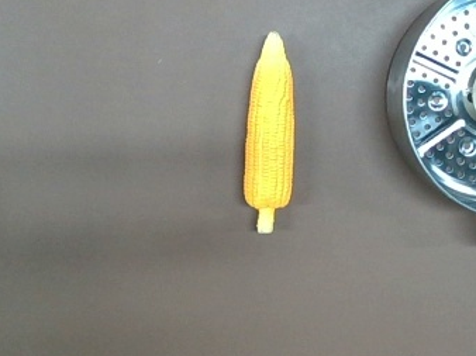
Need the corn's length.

approx. 20.6 centimeters

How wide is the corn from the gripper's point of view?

approx. 5.0 centimeters

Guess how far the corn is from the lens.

approx. 54.6 centimeters

